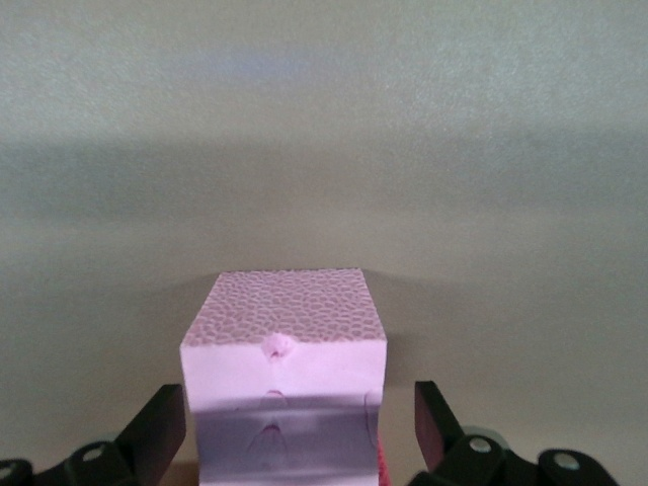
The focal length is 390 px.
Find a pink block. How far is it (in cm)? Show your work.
Position in the image: (285, 348)
Opposite edges: (184, 377), (383, 377)
Apparent size = 383 - 184 = 199 px
Real size ≈ 5.9 cm
Depth = focal length × real size / apparent size = 390 × 5.9 / 199 = 11.6 cm
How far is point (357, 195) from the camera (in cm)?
16.2
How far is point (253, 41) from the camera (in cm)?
14.4
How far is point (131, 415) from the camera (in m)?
0.190
